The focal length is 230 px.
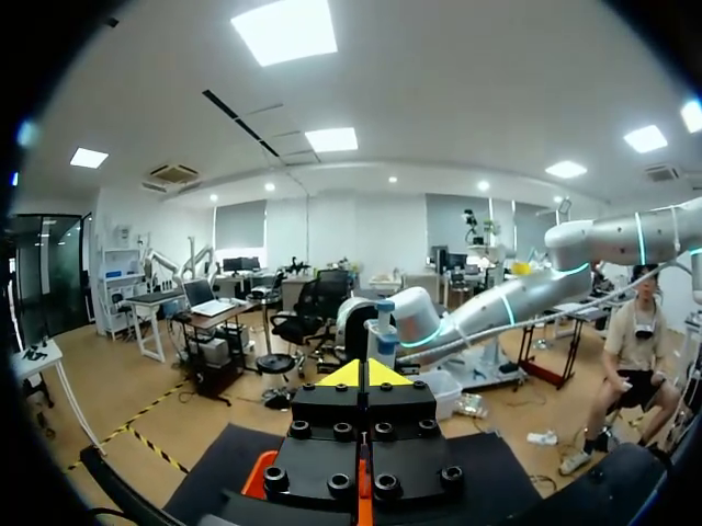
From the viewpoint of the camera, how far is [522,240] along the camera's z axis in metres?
4.859

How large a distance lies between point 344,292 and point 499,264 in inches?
74.63

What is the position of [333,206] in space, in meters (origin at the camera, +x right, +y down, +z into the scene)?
(-0.615, -1.481, 4.935)

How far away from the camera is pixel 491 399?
151.1 cm

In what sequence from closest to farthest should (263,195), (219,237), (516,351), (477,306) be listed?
(477,306)
(516,351)
(263,195)
(219,237)

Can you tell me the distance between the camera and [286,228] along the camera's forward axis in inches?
200.71

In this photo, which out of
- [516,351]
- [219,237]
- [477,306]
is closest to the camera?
[477,306]

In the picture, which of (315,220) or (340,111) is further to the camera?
(315,220)

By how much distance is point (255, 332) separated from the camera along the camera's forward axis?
319.0 cm

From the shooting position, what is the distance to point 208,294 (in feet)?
6.024

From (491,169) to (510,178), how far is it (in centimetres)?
43.7

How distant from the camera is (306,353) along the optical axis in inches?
100.21

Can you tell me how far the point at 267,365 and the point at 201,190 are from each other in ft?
12.046

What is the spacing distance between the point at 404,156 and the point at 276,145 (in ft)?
6.038

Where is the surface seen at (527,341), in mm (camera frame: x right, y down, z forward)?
(2286, 935, 2541)

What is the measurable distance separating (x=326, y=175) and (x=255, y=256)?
2732 mm

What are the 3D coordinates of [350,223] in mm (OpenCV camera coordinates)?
(-250, -1102, 4944)

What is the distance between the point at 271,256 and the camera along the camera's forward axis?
5.178m

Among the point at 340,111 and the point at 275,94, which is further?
the point at 340,111

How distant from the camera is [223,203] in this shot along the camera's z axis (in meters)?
4.836

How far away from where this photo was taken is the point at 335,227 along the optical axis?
195.84 inches

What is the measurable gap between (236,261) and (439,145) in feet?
16.296
